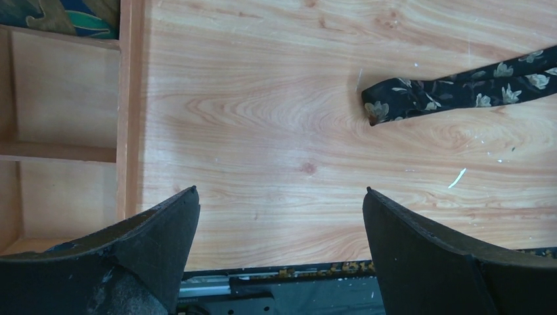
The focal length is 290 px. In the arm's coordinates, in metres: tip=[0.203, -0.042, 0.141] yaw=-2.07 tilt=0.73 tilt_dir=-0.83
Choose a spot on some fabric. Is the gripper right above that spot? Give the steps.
Fabric: at (515, 81)
Spot straight below the gripper: (243, 149)
Offset right in the image ≈ 0.326 m
Offset up in the image ≈ 0.073 m
Image right, in the arm's axes = (cos(yaw), sin(yaw)) = (cos(-2.07), sin(-2.07)) = (-0.479, -0.878)
Image up, in the arm's axes = (-sin(yaw), cos(yaw)) = (0.878, -0.479)
Move = offset right · image right + offset up · image up = 0.326 · (-0.479, -0.878) + 0.073 · (0.878, -0.479) = (-0.092, -0.321) m
Target = tip + move = (0.203, -0.042) + (-0.092, -0.321) = (0.111, -0.363) m
Length of the move = √((-0.092)² + (-0.321)²) = 0.334 m
Lined up (within 0.02 m)? 0.334 ≥ 0.02, so no
